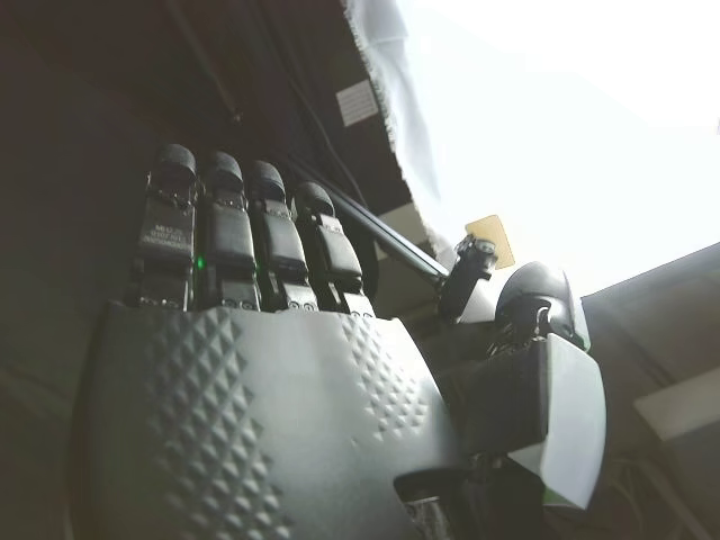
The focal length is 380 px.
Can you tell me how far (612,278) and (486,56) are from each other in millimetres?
475

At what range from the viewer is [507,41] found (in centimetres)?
45.4

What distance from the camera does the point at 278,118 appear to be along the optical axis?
729mm

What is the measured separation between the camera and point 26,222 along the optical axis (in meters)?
0.374

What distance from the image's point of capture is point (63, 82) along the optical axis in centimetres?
41.6

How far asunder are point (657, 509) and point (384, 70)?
6.056ft

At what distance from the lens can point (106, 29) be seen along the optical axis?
1.471ft

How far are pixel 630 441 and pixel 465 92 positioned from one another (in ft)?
5.686

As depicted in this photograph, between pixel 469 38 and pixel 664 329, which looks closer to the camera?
pixel 469 38

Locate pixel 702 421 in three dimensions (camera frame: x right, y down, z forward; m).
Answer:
(1.286, 0.483, 1.407)

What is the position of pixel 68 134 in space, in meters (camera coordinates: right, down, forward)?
(-0.351, -0.188, 0.420)

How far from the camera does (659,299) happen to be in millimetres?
1963

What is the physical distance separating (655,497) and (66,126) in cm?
206.1

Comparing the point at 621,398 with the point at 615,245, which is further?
the point at 621,398

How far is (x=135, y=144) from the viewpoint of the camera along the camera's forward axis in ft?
1.601

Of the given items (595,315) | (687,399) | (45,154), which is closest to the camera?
(45,154)

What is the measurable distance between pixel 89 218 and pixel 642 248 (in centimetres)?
85.1

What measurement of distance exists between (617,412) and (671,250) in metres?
1.329

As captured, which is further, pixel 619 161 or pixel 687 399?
pixel 687 399

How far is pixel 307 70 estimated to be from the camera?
30.97 inches

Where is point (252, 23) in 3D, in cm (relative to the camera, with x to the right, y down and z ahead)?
(-21.5, -49.6, 66.4)

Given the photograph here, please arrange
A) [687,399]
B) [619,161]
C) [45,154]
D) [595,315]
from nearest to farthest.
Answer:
1. [45,154]
2. [619,161]
3. [687,399]
4. [595,315]

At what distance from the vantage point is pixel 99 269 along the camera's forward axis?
439mm
